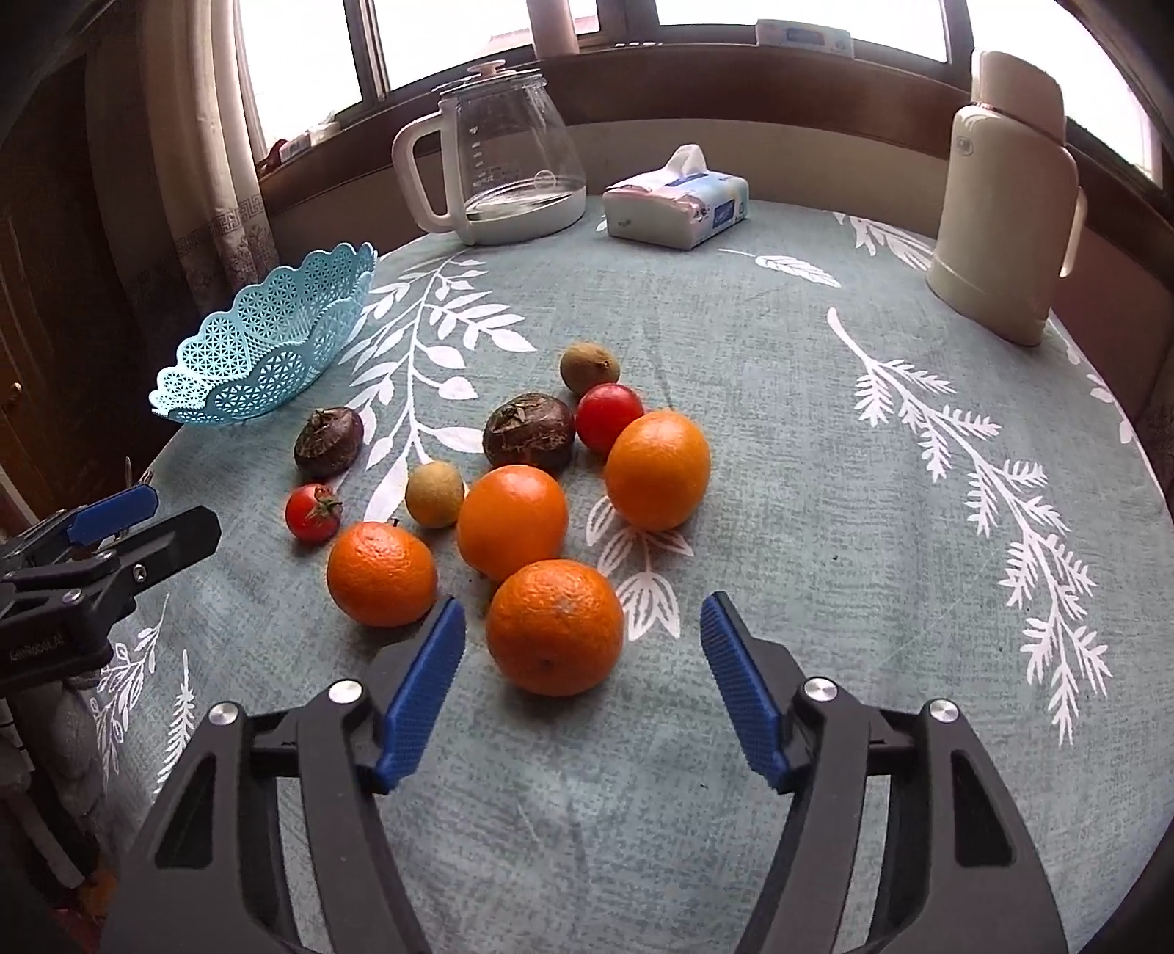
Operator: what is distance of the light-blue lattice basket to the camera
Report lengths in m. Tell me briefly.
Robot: Depth: 0.219 m.
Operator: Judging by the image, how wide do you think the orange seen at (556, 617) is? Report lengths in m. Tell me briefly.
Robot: 0.038 m, roughly.
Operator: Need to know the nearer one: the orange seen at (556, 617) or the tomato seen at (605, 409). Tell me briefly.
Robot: The orange.
